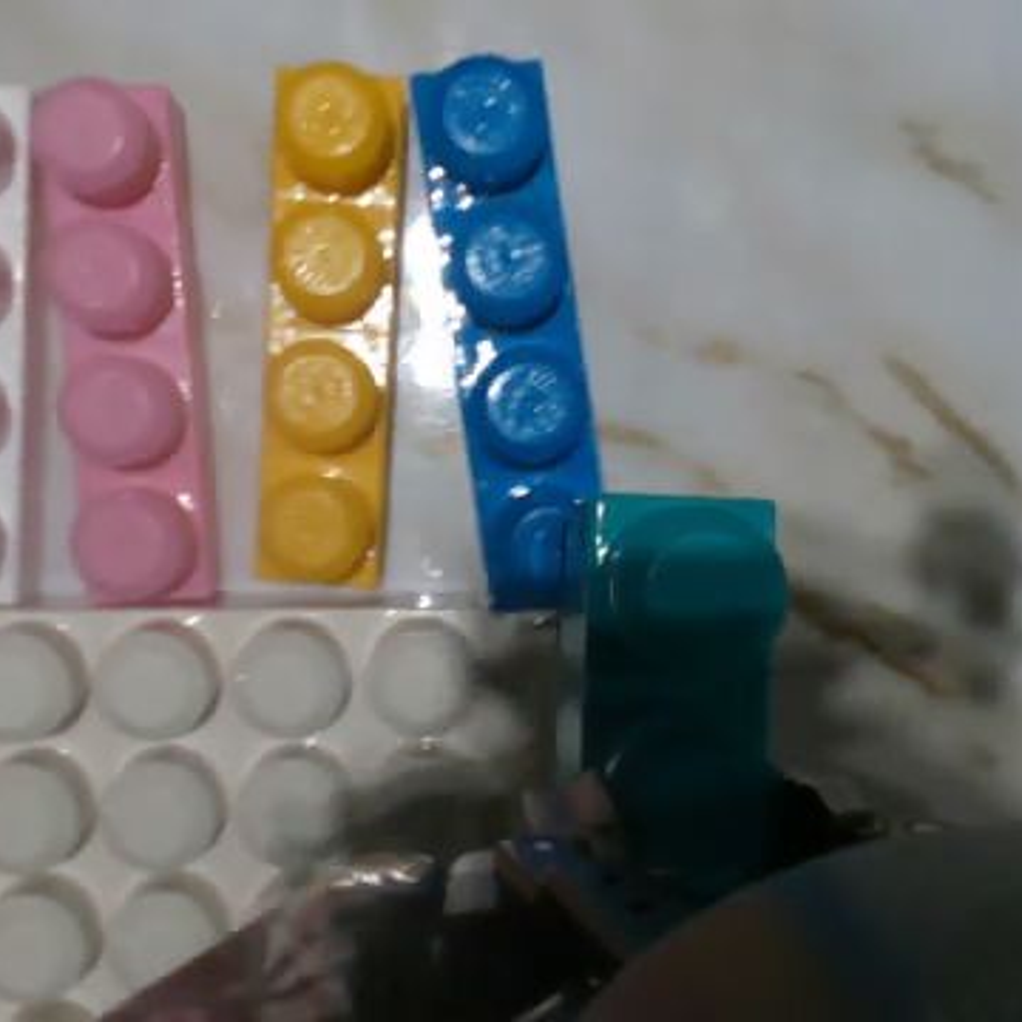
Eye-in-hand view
The longest measurement of the yellow brick @ <325, 322> is around 5 inches.
The pale pink brick @ <117, 347> appears at a camera distance of 12 inches.
In this image, the depth of the yellow brick @ <325, 322> is roughly 12 inches.
The blue brick @ <503, 325> has a depth from the camera of 11 inches.
